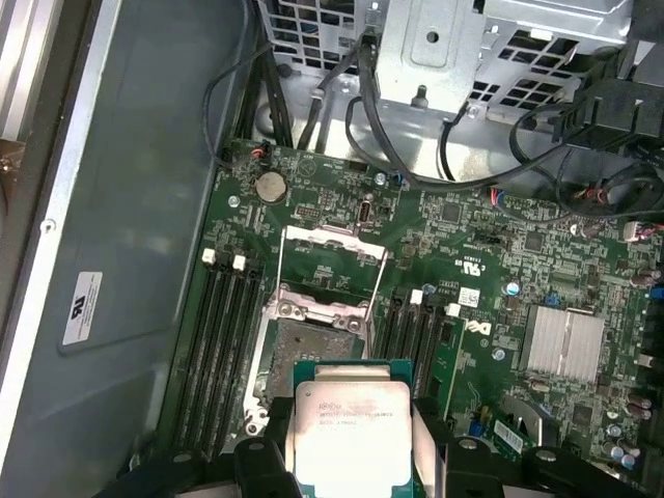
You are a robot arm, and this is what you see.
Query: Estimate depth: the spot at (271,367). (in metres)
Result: 0.272 metres
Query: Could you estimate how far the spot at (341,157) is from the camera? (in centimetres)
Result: 29.7 centimetres
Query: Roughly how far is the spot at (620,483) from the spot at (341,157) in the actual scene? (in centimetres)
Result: 24.4 centimetres
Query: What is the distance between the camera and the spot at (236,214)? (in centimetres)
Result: 28.2 centimetres
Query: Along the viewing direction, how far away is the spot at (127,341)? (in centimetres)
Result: 21.4 centimetres
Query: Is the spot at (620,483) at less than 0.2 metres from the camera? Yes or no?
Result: Yes
